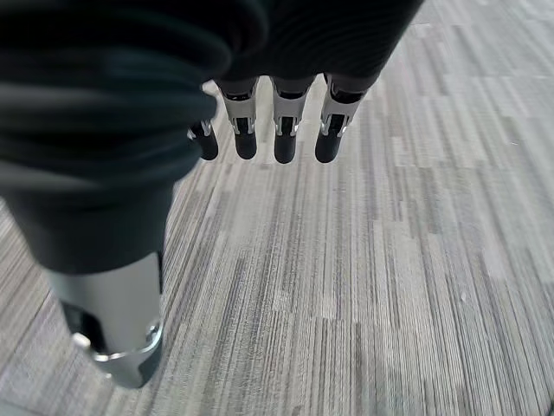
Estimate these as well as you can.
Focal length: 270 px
1. Estimate how far from the lens point (417,175) is.
The depth is 709 millimetres.
2. Say the depth of point (273,172).
Depth: 775 millimetres.
3. Is point (454,120) out past 2000 millimetres from the camera? True or false?
false
4. Compute the depth of point (479,201) in camera coordinates.
The camera is 650 millimetres from point (479,201).
5. What depth does the camera see point (174,271) at?
It's 654 millimetres away.
